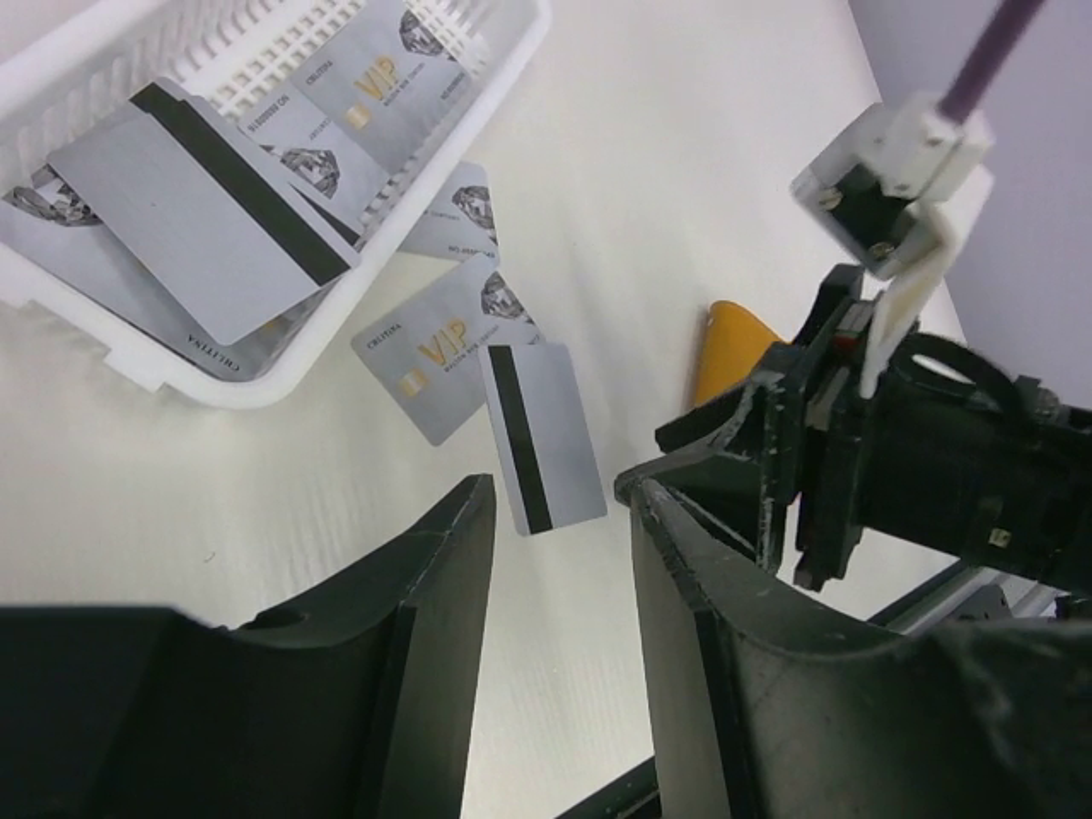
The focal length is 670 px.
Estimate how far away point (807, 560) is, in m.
0.234
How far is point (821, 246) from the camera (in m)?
0.532
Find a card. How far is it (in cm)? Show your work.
Location: (418, 350)
Endpoints: (416, 295), (482, 382)
Apparent span = √((482 - 416)² + (382 - 295)²) = 109 px
Actual span ≈ 4.6 cm
Depth = focal length · actual span / apparent span = 670 · 4.6 / 109 = 28.3 cm
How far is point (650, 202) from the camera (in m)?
0.404
